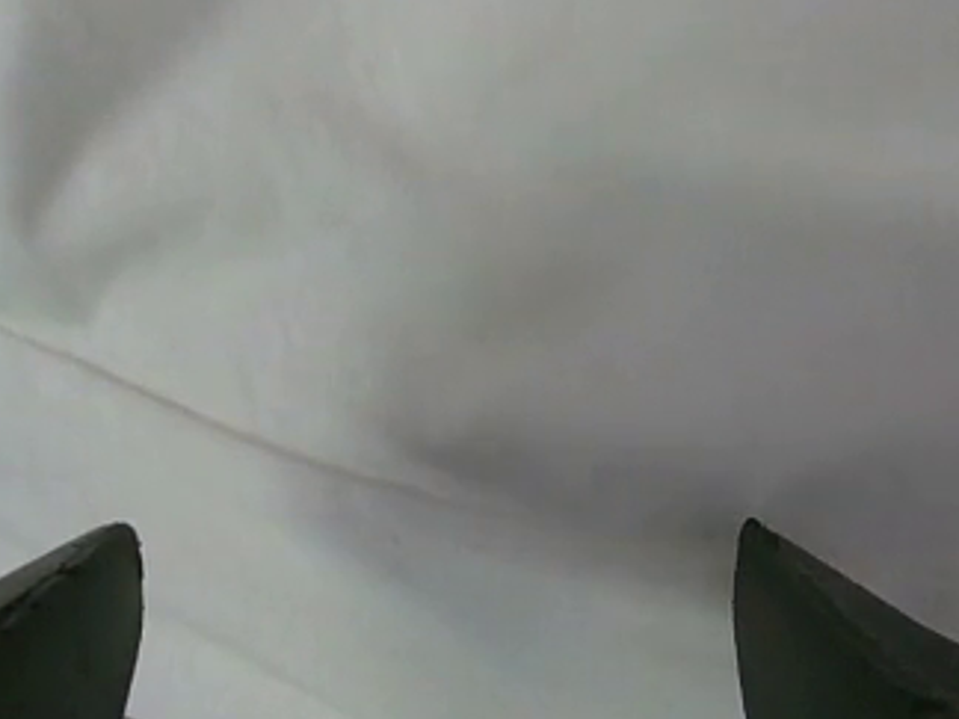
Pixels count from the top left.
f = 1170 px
The white cloth at pixel [433, 164] sits 5.5cm from the gripper's fingertips.
